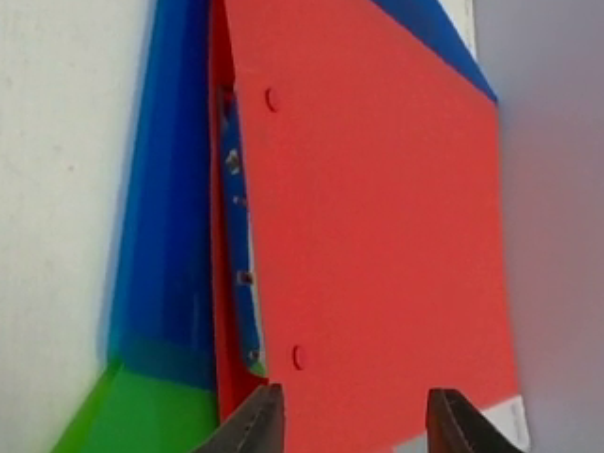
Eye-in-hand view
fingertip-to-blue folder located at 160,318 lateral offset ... Left: 5 centimeters.
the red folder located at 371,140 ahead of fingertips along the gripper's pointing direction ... 18 centimeters.
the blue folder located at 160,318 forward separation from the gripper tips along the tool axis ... 5 centimeters.
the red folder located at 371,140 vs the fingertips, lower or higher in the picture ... Higher.
